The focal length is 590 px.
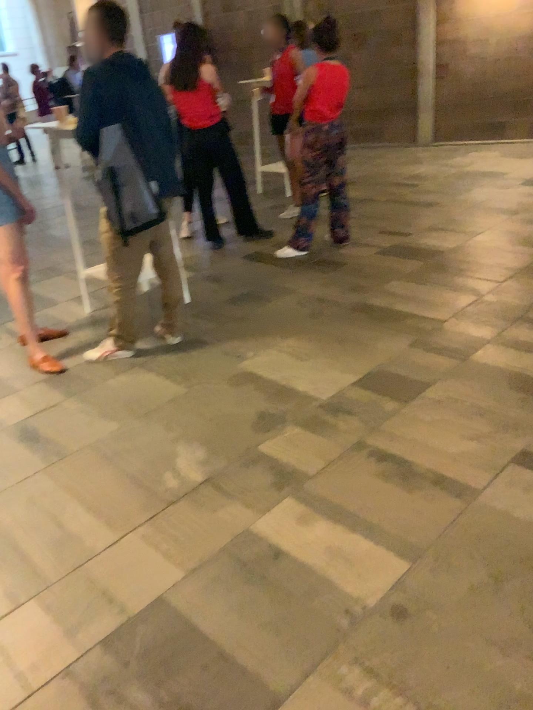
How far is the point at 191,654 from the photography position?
156cm

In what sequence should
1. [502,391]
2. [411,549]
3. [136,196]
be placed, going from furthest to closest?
1. [136,196]
2. [502,391]
3. [411,549]

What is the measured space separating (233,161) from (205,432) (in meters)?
2.98

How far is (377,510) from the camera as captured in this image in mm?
1986

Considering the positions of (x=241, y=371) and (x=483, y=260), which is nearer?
(x=241, y=371)

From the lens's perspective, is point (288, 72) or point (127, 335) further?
point (288, 72)

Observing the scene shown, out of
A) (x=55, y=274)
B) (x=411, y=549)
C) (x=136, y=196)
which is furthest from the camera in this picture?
(x=55, y=274)

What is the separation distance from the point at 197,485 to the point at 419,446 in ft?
2.82

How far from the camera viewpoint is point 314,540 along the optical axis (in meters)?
1.89

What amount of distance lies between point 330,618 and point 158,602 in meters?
0.51

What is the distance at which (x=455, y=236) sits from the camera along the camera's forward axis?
4.51 m

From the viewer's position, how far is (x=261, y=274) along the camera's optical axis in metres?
4.27

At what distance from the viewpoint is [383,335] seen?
3.19 metres

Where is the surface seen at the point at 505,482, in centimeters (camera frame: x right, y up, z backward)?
(82, -46, -203)

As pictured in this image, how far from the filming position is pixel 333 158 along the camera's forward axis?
14.5ft

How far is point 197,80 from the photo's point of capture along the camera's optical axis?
4512 mm

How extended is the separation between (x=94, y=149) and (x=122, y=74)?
1.21 ft

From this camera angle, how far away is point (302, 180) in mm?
4477

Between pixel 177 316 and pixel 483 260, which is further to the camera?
pixel 483 260

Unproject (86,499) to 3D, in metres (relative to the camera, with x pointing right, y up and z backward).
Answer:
(-0.67, -0.57, -2.20)

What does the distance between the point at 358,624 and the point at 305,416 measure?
106 cm

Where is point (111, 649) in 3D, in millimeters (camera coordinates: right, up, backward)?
(-419, -821, -1608)

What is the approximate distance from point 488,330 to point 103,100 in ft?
7.33
